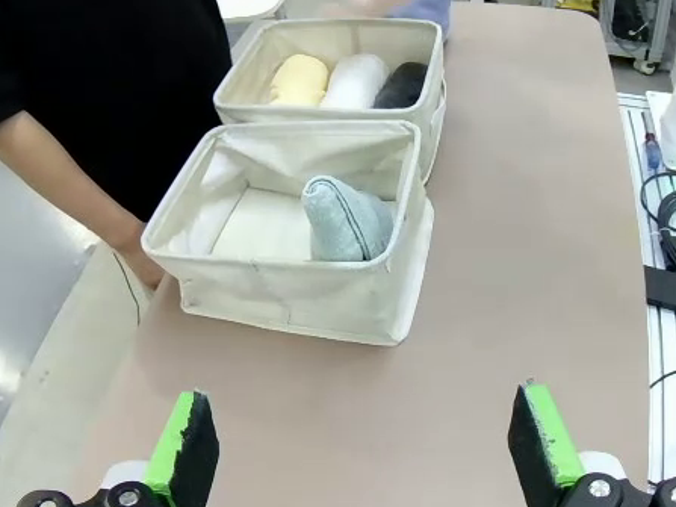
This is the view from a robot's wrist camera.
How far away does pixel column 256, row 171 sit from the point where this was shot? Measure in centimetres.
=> 72 centimetres.
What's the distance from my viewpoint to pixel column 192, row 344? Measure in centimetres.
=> 62 centimetres.
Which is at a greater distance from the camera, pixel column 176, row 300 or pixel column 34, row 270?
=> Pixel column 34, row 270.
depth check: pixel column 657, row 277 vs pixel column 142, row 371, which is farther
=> Pixel column 657, row 277.
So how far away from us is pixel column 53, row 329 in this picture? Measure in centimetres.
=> 184 centimetres.
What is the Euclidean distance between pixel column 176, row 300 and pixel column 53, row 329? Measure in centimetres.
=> 147 centimetres.
